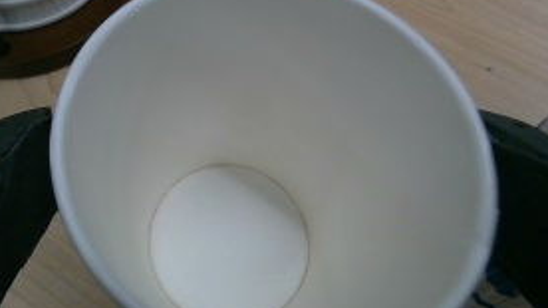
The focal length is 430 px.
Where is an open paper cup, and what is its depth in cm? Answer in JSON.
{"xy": [278, 157], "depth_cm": 12.6}
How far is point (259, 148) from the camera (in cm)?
12.8
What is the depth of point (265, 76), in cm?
10.4
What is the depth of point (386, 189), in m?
0.091
